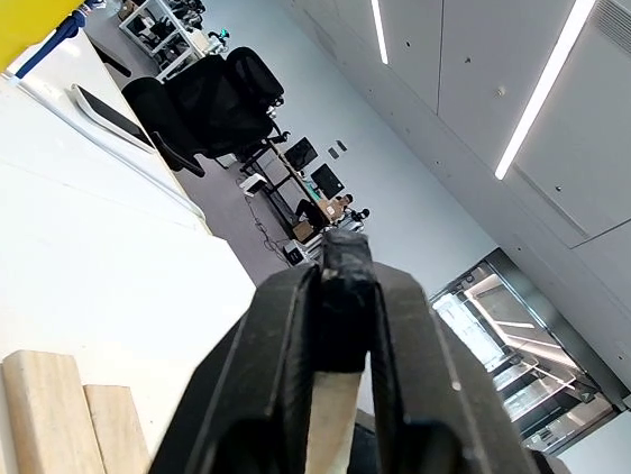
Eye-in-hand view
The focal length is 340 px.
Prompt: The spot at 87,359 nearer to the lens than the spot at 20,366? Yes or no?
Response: no

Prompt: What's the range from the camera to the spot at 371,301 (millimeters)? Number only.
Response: 76

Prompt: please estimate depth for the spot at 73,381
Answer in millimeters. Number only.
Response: 241

